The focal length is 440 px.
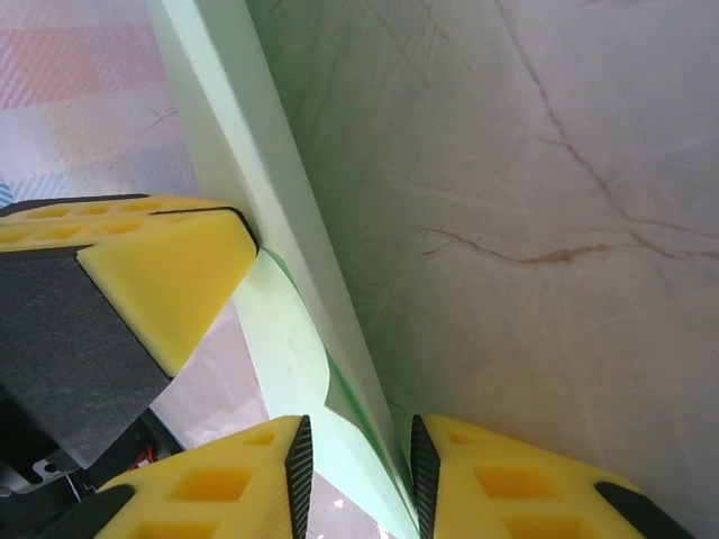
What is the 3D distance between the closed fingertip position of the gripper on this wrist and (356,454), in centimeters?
3.8

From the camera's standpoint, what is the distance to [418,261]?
8.2 centimetres

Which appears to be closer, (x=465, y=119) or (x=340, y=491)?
(x=465, y=119)

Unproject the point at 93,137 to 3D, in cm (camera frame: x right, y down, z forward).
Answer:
(-11.7, -6.0, 19.7)

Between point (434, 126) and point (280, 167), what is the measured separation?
38mm

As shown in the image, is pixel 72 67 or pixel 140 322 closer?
pixel 140 322

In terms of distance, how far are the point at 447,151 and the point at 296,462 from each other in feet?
0.195

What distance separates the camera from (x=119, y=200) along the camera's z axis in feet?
0.425

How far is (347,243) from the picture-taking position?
0.310 ft

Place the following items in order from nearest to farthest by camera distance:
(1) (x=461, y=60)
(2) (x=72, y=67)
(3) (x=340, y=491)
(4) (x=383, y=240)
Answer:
(1) (x=461, y=60)
(4) (x=383, y=240)
(3) (x=340, y=491)
(2) (x=72, y=67)

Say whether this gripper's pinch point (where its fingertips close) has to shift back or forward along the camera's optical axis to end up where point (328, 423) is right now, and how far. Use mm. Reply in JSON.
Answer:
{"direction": "forward", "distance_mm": 41}

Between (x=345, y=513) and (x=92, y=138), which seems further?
(x=92, y=138)

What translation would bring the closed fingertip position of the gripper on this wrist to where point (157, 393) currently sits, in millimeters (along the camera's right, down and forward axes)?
(-48, -6, 10)

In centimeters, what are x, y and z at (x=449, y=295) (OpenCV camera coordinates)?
(1.7, 0.4, 7.9)

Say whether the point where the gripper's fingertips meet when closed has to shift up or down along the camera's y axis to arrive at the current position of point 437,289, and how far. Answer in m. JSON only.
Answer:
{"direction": "up", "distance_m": 0.032}

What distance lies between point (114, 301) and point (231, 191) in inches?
1.65

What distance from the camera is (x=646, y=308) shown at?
0.056 meters

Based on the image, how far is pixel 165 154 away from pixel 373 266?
0.094m

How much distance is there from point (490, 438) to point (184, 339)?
0.227ft

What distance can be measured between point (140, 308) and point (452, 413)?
0.229ft

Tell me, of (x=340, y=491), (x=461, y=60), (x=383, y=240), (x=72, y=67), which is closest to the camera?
(x=461, y=60)

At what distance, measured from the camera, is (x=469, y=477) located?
6.4 centimetres

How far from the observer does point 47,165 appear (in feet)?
0.988

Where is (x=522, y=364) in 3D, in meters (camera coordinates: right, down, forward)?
(0.028, 0.016, 0.074)

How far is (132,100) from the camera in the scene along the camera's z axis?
148 millimetres

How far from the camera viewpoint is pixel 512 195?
63mm

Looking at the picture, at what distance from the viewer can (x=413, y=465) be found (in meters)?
0.097
